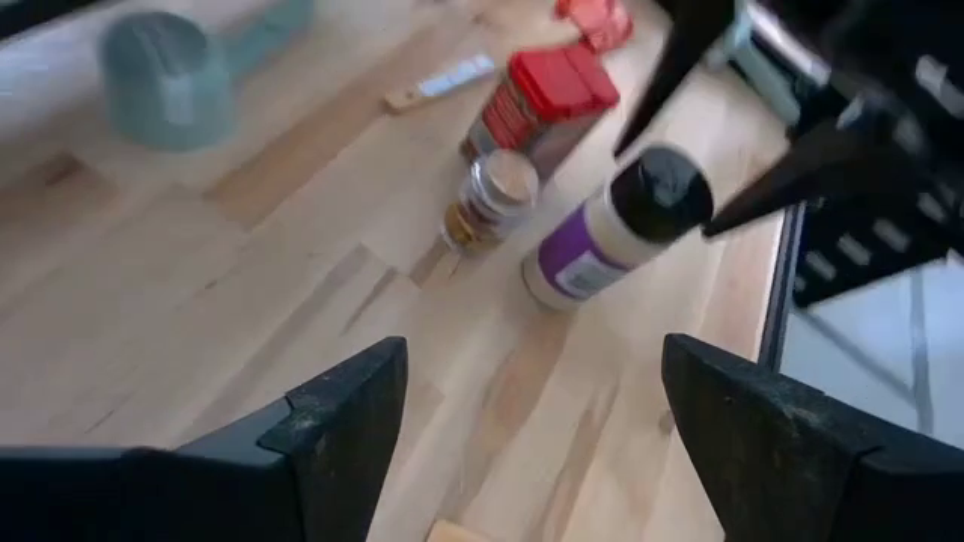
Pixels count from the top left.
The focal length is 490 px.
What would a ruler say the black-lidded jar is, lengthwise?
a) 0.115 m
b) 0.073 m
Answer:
a)
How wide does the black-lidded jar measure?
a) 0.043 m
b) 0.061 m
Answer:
a)
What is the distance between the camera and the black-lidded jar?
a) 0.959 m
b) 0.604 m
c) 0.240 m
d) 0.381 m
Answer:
c)
